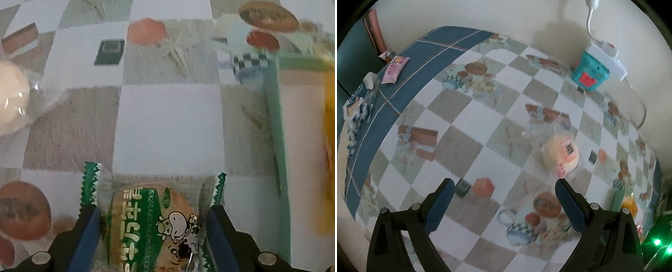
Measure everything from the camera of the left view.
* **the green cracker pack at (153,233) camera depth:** 0.113 meters
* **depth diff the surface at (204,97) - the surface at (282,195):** 0.039 meters
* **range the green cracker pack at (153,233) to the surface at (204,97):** 0.091 meters
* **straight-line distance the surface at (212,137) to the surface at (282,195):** 0.054 meters
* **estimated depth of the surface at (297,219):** 0.128 meters
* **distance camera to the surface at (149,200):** 0.119 meters
